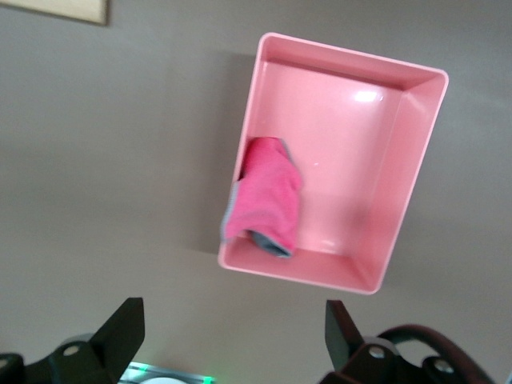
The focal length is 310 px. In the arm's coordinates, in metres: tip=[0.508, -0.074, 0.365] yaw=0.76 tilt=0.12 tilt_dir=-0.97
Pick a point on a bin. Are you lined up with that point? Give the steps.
Bin: at (352, 136)
Spot straight below the gripper: (251, 189)
Error right in the picture: about 0.162 m
Error up in the picture: about 0.068 m
Picture right, in the arm's axes = (cos(yaw), sin(yaw)) = (cos(0.76), sin(0.76)) = (0.725, 0.689)
Picture up, in the arm's axes = (-sin(yaw), cos(yaw)) = (-0.689, 0.725)
Move = error right * picture right + error up * picture up = 0.162 * (0.725, 0.689) + 0.068 * (-0.689, 0.725) = (0.071, 0.161) m
Goal = tip + move = (0.508, -0.074) + (0.071, 0.161) = (0.579, 0.087) m
Distance to move = sqrt(0.071^2 + 0.161^2) = 0.176 m
Lined up (within 0.02 m)? 0.176 >= 0.02, so no
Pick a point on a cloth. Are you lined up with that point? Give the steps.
Cloth: at (267, 201)
Spot straight below the gripper: (251, 189)
Error right in the picture: about 0.022 m
Error up in the picture: about -0.019 m
Picture right, in the arm's axes = (cos(yaw), sin(yaw)) = (cos(0.76), sin(0.76)) = (0.725, 0.689)
Picture up, in the arm's axes = (-sin(yaw), cos(yaw)) = (-0.689, 0.725)
Move = error right * picture right + error up * picture up = 0.022 * (0.725, 0.689) + (-0.019) * (-0.689, 0.725) = (0.029, 0.001) m
Goal = tip + move = (0.508, -0.074) + (0.029, 0.001) = (0.537, -0.073) m
Distance to move = sqrt(0.029^2 + 0.001^2) = 0.029 m
Lined up (within 0.02 m)? 0.029 >= 0.02, so no
